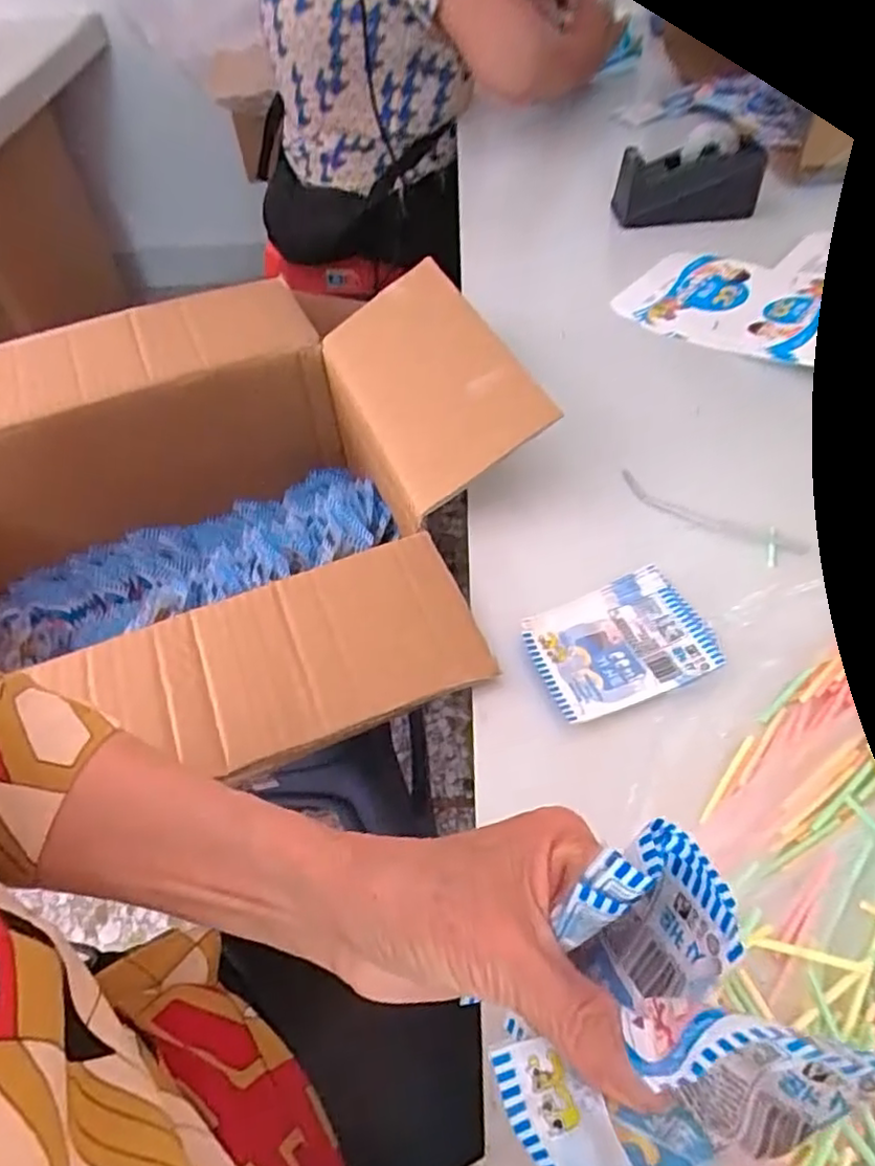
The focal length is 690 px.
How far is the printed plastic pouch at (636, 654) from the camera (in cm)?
41.7
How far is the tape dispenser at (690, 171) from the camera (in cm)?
72.3
